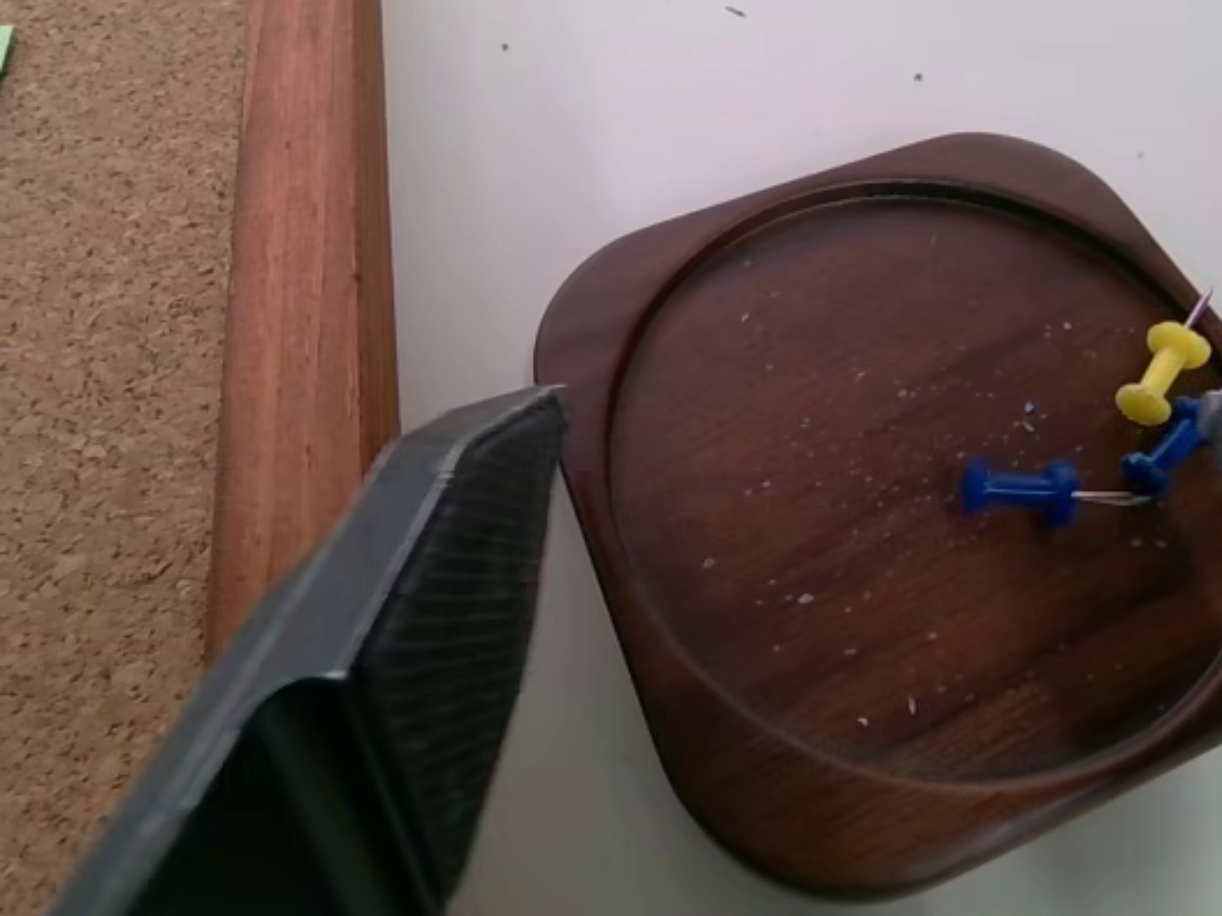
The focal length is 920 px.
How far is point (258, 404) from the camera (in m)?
0.12
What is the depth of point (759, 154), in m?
0.16
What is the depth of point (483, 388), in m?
0.13
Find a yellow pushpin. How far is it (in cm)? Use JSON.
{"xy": [1158, 369], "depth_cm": 12.8}
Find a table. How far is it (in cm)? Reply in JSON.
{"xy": [766, 10], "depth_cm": 18.1}
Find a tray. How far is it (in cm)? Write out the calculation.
Location: (696, 502)
Edges: (813, 176), (1026, 840)
Span in pixels = sqrt((1026 - 813)^2 + (840 - 176)^2) = 697 px
Real span ≈ 9.7 cm
Depth = focal length * real span / span in pixels = 920 * 9.7 / 697 = 12.8 cm
